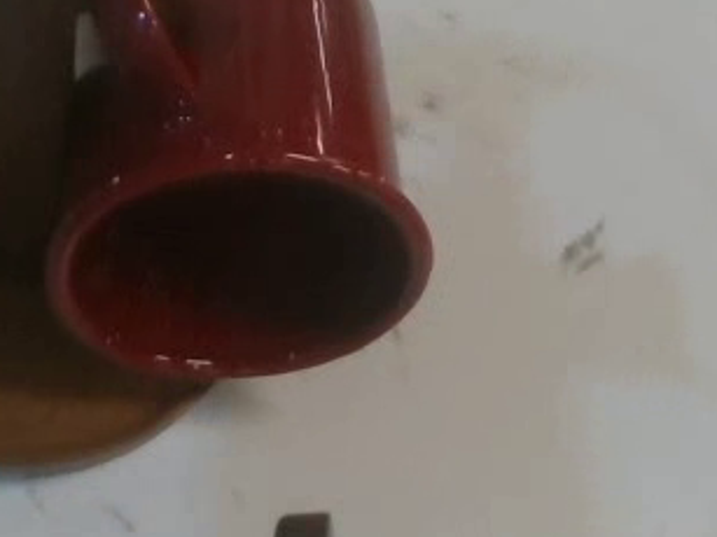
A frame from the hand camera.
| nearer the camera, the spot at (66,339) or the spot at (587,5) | The spot at (66,339). |
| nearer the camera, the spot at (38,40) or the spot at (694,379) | The spot at (38,40). |
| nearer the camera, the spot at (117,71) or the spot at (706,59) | The spot at (117,71). |
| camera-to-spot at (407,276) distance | 37 cm. |
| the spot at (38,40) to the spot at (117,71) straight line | 2 cm. |
